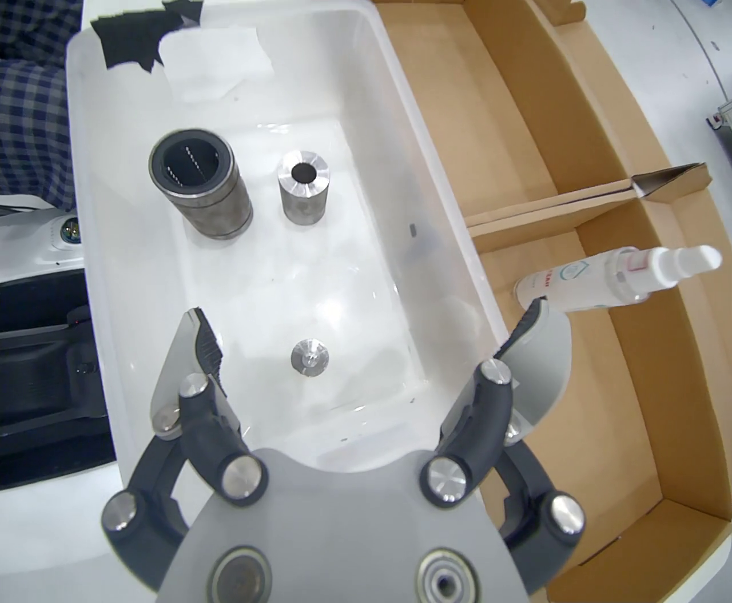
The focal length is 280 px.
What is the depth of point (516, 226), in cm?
19.8
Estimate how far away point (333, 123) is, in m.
0.264
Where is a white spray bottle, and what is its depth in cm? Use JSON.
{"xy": [618, 276], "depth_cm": 16.7}
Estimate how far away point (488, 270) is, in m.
0.258
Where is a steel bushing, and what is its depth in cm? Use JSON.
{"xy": [303, 193], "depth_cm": 19.4}
